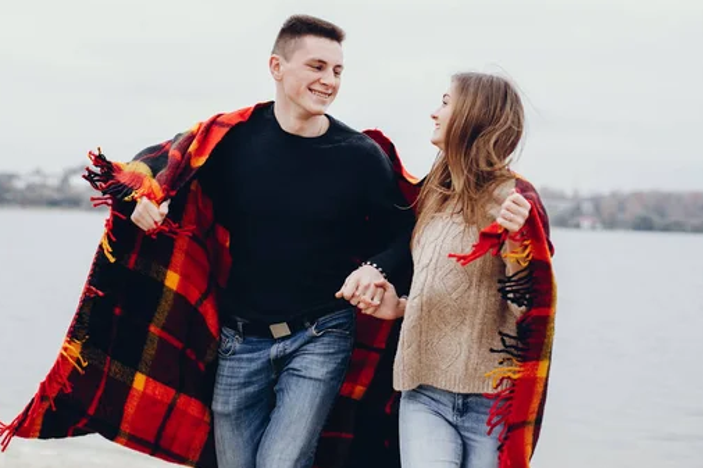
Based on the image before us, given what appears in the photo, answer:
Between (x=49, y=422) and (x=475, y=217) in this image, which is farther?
(x=49, y=422)

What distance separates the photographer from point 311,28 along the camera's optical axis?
3725mm

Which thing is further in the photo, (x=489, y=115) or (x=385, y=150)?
(x=385, y=150)

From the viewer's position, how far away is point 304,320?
3.63 m

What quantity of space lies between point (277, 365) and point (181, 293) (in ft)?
1.80

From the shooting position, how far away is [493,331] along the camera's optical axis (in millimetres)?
3320

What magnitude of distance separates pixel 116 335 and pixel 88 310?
0.15 meters

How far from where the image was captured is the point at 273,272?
3647 millimetres

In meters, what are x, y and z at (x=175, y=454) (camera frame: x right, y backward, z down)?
(-0.70, -4.03, 0.88)

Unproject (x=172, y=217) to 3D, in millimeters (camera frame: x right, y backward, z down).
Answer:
(-683, -3850, -64)

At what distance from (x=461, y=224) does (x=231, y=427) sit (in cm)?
117

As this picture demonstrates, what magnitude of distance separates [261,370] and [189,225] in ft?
2.10

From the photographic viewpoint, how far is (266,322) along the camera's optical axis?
3.65 m

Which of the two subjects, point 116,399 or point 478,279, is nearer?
point 478,279

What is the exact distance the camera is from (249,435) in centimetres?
372

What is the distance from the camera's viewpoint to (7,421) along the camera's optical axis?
38.2ft

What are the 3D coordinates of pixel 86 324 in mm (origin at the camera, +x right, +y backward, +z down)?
(-1034, -3929, 353)

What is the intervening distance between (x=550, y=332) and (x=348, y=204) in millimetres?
858

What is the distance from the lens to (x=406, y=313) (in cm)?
341

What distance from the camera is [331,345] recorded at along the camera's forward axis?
3626 mm

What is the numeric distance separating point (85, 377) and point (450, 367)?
154cm
